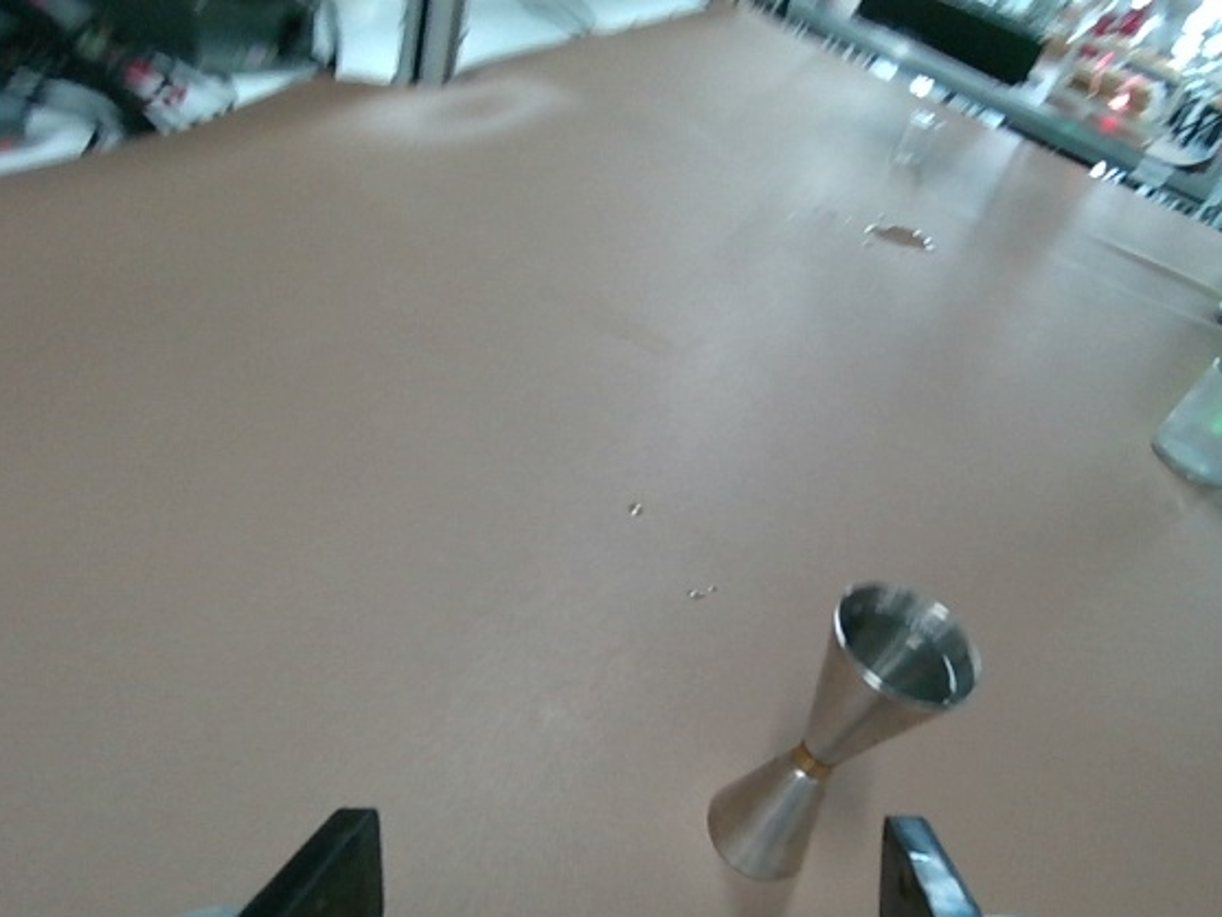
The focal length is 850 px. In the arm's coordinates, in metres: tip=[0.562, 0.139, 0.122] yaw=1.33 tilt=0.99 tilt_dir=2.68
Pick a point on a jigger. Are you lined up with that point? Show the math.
Jigger: pixel (900, 659)
Going straight down, the gripper lands: below the picture
Error right in the picture ≈ 0.094 m
Error up in the picture ≈ 0.097 m
Picture right, in the arm's axes = (cos(yaw), sin(yaw)) = (cos(1.33), sin(1.33)) = (0.238, 0.971)
Picture up, in the arm's axes = (-sin(yaw), cos(yaw)) = (-0.971, 0.238)
Move = error right * picture right + error up * picture up = 0.094 * (0.238, 0.971) + 0.097 * (-0.971, 0.238) = (-0.072, 0.114) m
Target = tip + move = (0.562, 0.139) + (-0.072, 0.114) = (0.490, 0.253) m
Length of the move = sqrt((-0.072)^2 + 0.114^2) = 0.135 m
Lined up (within 0.02 m)? 0.135 >= 0.02, so no
